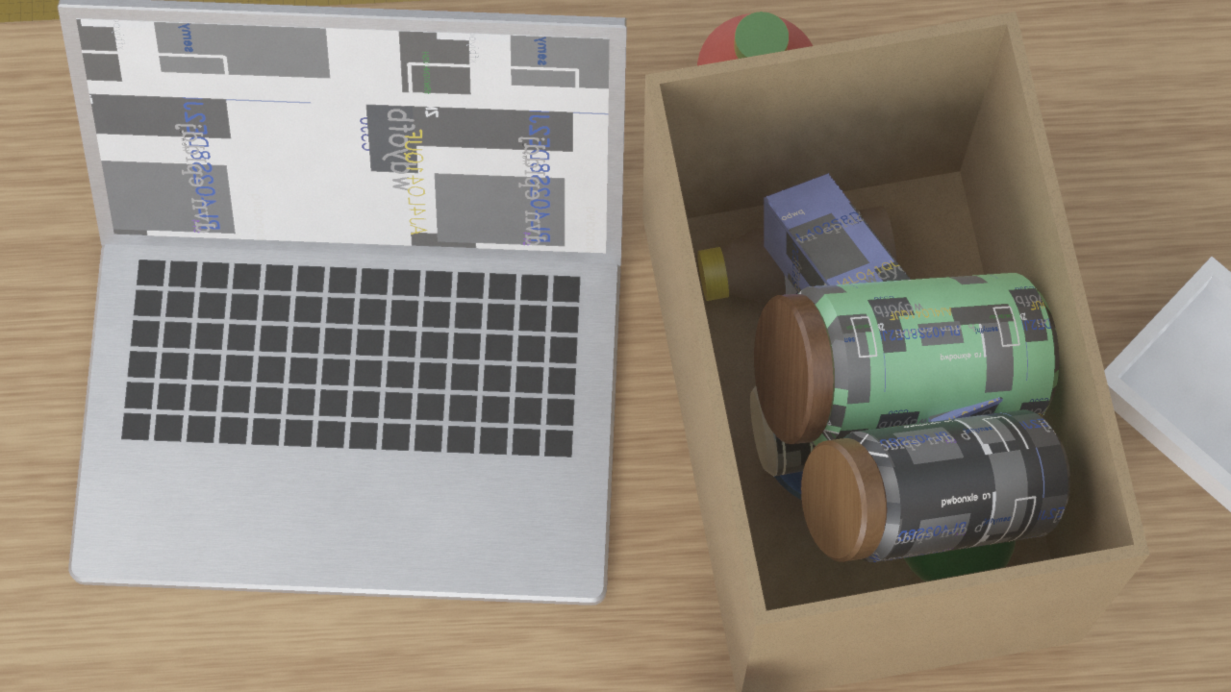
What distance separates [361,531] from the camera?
1.608 metres

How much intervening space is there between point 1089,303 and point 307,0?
1.011 m

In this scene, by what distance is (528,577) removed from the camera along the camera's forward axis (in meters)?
1.600

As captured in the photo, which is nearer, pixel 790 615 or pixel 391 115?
pixel 790 615

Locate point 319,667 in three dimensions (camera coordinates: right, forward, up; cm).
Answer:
(-16.9, 159.7, -18.4)

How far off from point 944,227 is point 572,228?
22.6 centimetres

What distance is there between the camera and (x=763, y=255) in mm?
1620

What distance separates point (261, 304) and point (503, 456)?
0.172m

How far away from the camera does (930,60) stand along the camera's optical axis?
59.21 inches

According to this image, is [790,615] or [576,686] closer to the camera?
[790,615]

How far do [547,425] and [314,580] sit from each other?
162mm

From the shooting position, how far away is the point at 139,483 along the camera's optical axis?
161.7 centimetres

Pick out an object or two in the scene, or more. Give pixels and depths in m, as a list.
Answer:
- laptop (350, 299): 1.649 m

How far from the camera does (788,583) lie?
63.28 inches

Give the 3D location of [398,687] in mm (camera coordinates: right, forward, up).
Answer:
(-124, 1593, -195)

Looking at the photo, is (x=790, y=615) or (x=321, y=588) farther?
(x=321, y=588)

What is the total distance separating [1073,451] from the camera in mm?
1496

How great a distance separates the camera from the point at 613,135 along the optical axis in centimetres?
157.6
